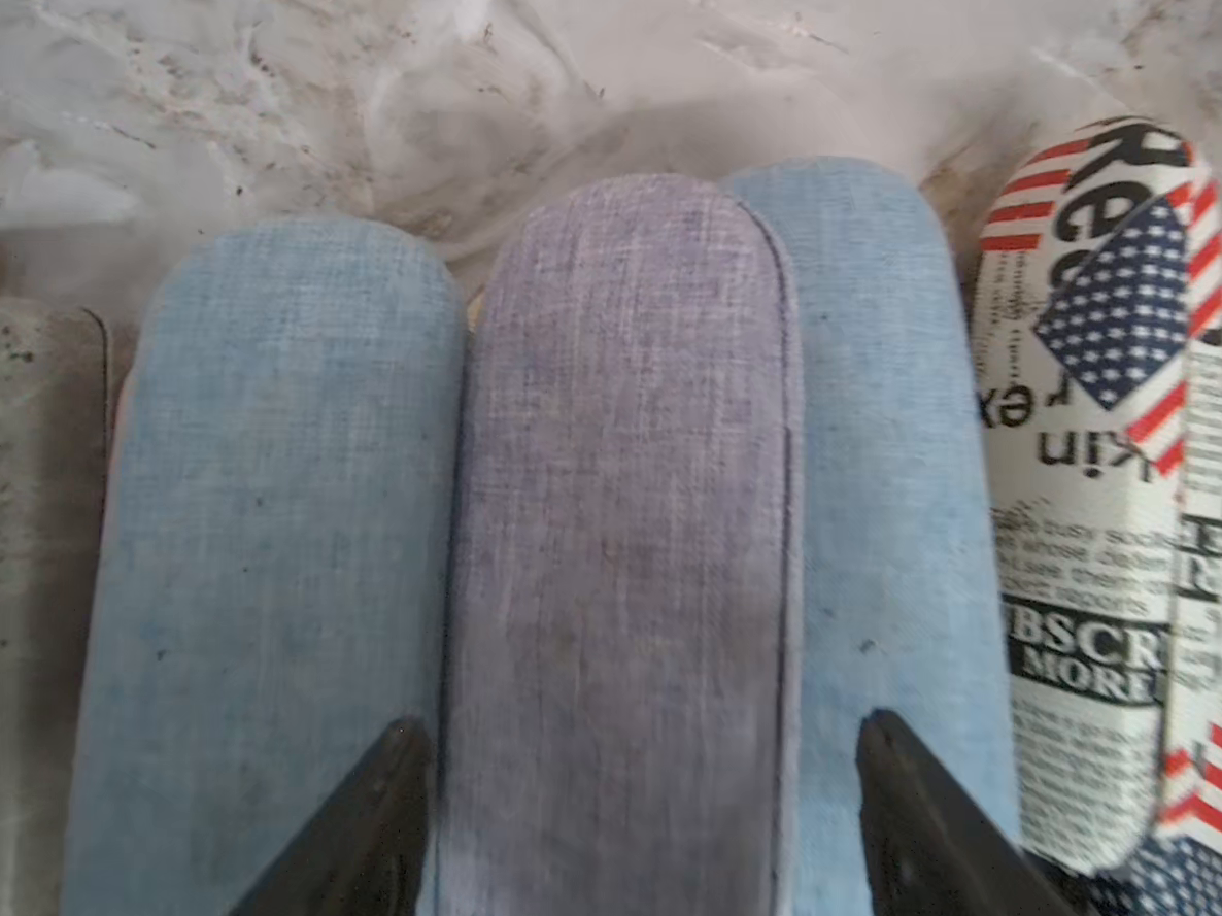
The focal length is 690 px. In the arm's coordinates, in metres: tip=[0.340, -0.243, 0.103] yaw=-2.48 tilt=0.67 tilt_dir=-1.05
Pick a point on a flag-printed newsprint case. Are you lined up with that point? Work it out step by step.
Flag-printed newsprint case: pixel (1149, 507)
Where the gripper would land, going straight down: (637, 740)
Offset right in the picture ~ 0.105 m
Offset up in the picture ~ 0.031 m
Picture right, in the arm's axes = (cos(yaw), sin(yaw)) = (cos(-2.48), sin(-2.48)) = (-0.789, -0.614)
Picture up, in the arm's axes = (-sin(yaw), cos(yaw)) = (0.614, -0.789)
Move = offset right * picture right + offset up * picture up = 0.105 * (-0.789, -0.614) + 0.031 * (0.614, -0.789) = (-0.064, -0.089) m
Goal = tip + move = (0.340, -0.243) + (-0.064, -0.089) = (0.276, -0.332) m
Length of the move = sqrt((-0.064)**2 + (-0.089)**2) = 0.110 m
Lined up (within 0.02 m)? 0.110 >= 0.02, so no
